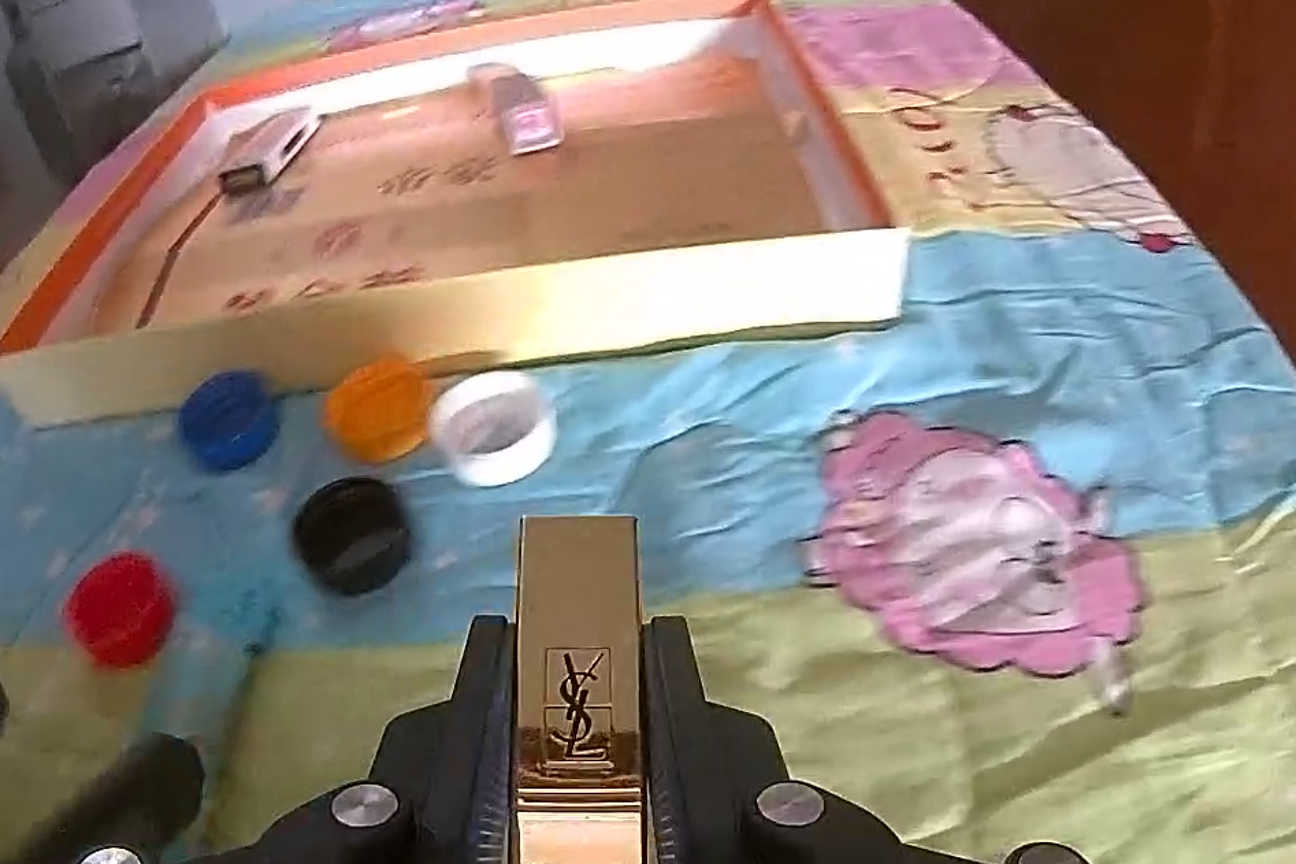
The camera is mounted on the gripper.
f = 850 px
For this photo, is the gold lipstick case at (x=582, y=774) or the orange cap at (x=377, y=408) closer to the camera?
The gold lipstick case.
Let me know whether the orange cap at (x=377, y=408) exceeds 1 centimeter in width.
Yep.
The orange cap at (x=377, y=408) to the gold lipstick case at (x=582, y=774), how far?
14.6 centimeters.
